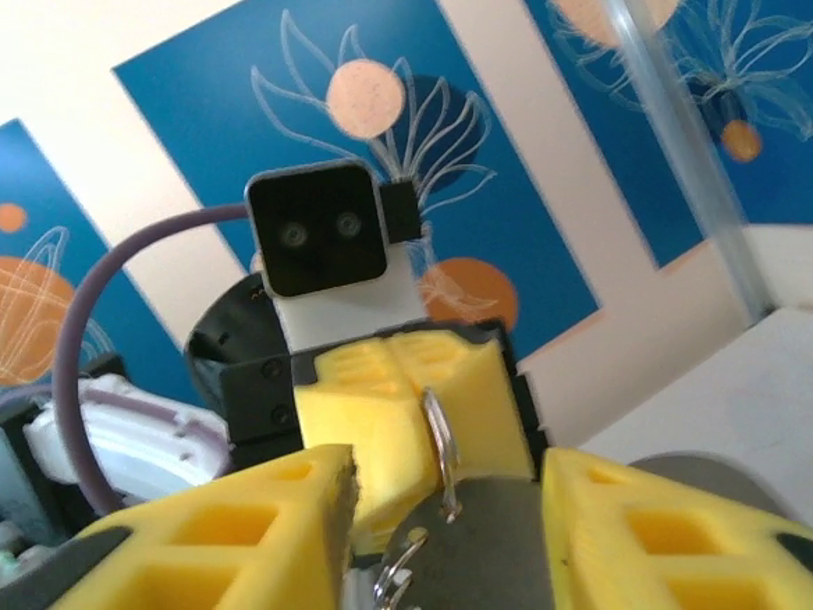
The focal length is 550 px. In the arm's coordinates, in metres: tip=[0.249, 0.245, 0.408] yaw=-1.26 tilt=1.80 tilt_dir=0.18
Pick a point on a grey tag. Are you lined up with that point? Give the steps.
Grey tag: at (508, 543)
Where the gripper would land if lowered vertically: (485, 529)
Error right in the picture ≈ 0.003 m
Error up in the picture ≈ -0.002 m
Picture right, in the arm's axes = (cos(yaw), sin(yaw)) = (cos(-1.26), sin(-1.26)) = (0.306, -0.952)
Picture up, in the arm's axes = (-sin(yaw), cos(yaw)) = (0.952, 0.306)
Move = error right × picture right + error up × picture up = 0.003 × (0.306, -0.952) + (-0.002) × (0.952, 0.306) = (-0.001, -0.003) m
Target = tip + move = (0.249, 0.245) + (-0.001, -0.003) = (0.248, 0.242) m
Length of the move = √((-0.001)² + (-0.003)²) = 0.003 m
Lined up (within 0.02 m)? 0.003 < 0.02, so yes
